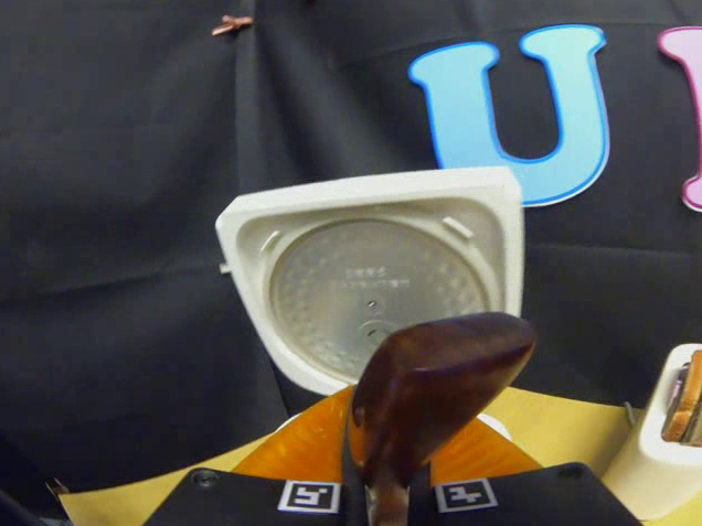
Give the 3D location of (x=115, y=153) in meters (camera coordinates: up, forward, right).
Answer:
(0.267, 0.658, -0.559)

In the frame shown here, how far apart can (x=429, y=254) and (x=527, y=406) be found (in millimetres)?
400

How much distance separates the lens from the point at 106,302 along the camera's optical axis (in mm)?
693

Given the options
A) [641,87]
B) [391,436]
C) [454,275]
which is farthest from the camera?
[641,87]

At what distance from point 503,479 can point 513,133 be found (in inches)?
20.47

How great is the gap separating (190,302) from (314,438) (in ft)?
2.58

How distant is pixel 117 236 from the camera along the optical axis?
709mm

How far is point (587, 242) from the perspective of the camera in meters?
0.43

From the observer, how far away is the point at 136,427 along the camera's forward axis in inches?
25.63

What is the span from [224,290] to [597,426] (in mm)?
815

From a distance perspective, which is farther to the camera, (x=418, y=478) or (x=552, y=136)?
(x=552, y=136)

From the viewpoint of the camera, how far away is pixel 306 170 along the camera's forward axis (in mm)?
666

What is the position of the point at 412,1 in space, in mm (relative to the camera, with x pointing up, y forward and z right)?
(514, 453, 96)

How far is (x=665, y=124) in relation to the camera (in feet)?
0.96

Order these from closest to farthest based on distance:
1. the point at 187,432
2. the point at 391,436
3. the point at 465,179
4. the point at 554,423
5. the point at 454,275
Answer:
the point at 391,436
the point at 465,179
the point at 454,275
the point at 554,423
the point at 187,432

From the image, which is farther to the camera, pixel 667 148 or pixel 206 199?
pixel 206 199

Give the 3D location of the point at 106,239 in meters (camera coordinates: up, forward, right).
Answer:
(0.044, 0.691, -0.579)

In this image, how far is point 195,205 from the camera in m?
0.76

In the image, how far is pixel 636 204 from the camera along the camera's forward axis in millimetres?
361

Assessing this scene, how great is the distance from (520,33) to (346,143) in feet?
1.24

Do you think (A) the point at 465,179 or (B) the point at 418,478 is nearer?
(B) the point at 418,478

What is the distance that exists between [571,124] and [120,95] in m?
0.92

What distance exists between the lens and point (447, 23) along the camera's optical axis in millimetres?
444
